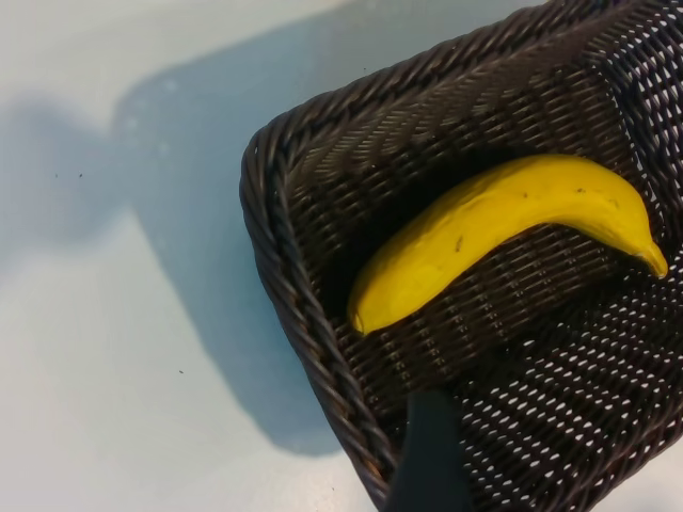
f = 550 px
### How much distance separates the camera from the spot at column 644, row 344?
I'd estimate 17.7 centimetres.

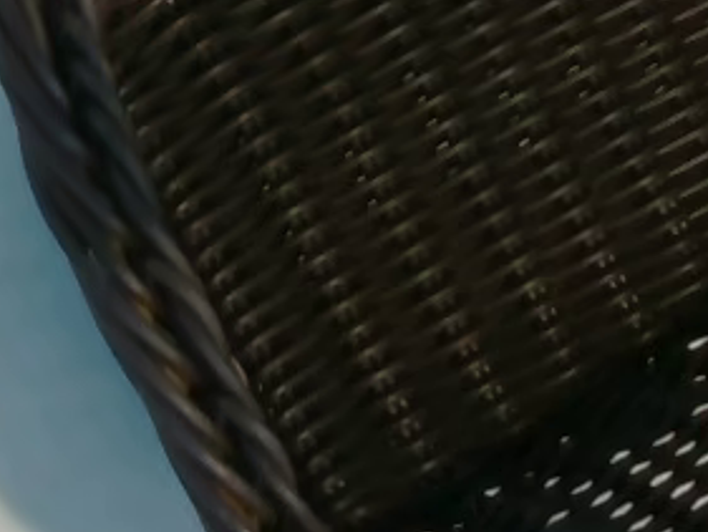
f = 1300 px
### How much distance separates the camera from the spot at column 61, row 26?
I'd estimate 12.4 centimetres.

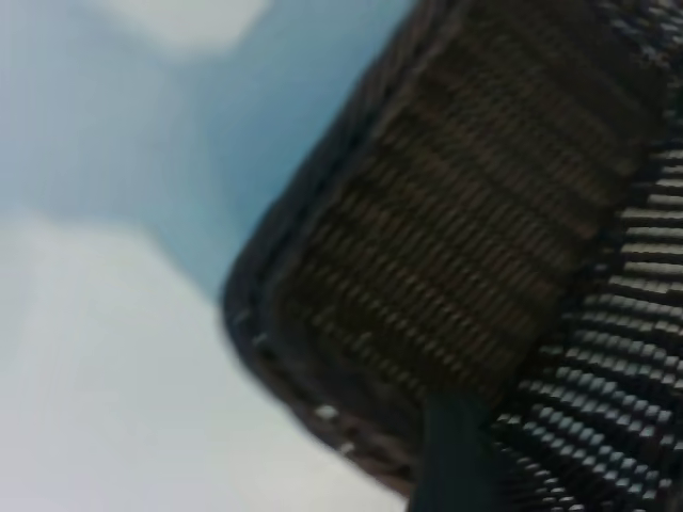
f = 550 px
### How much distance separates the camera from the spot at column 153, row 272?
I'd estimate 15.5 centimetres.

